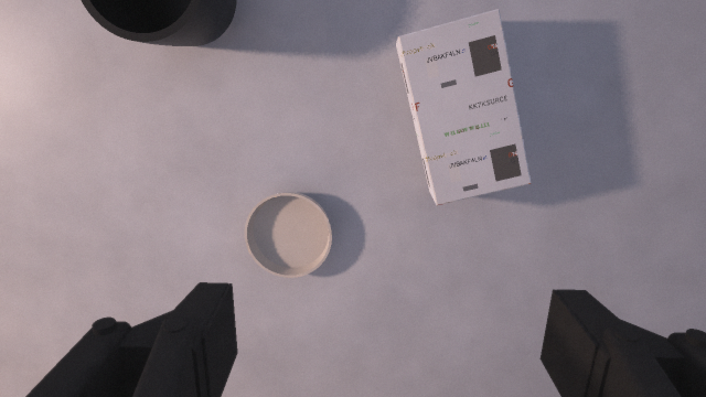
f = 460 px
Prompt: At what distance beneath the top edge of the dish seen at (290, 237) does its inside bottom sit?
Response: 0.011 meters

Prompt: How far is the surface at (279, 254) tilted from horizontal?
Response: 0°

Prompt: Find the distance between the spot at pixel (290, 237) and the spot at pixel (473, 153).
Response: 0.143 meters

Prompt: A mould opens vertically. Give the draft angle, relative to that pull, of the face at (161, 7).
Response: 90°

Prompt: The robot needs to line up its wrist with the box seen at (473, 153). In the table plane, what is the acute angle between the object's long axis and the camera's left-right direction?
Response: 76°

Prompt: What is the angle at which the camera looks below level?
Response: 77°

